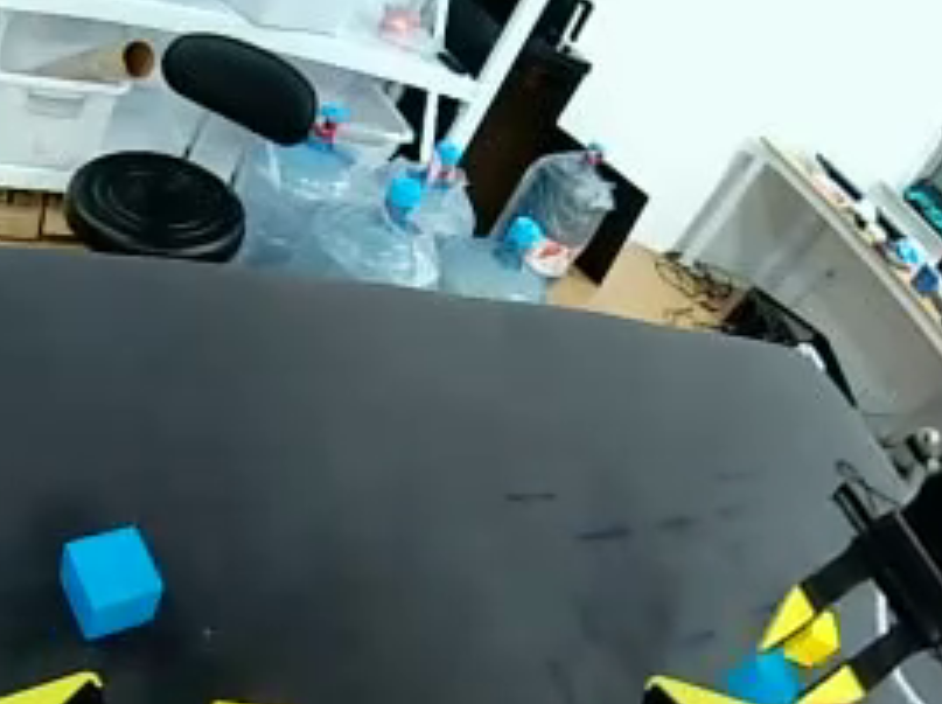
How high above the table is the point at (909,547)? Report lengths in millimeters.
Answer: 137 mm.
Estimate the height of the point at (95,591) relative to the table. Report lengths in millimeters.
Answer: 29 mm.
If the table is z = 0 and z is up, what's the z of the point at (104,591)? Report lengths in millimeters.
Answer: 29 mm.
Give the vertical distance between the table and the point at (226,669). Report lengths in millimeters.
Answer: 0 mm.
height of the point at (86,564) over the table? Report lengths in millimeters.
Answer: 29 mm.
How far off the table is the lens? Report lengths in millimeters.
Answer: 274 mm.
